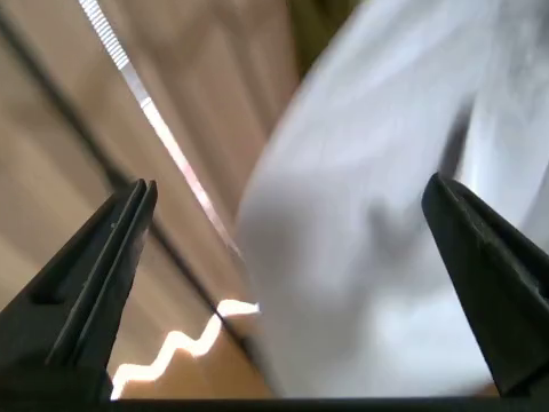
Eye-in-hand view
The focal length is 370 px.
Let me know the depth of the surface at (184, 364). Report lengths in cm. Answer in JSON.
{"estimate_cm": 113}
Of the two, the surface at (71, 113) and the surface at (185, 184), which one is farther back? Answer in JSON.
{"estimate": "surface at (185, 184)"}
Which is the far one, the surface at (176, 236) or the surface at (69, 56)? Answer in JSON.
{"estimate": "surface at (176, 236)"}
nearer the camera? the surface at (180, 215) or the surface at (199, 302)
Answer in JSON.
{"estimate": "surface at (180, 215)"}
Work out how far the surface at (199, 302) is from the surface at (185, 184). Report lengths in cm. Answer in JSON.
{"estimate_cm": 39}
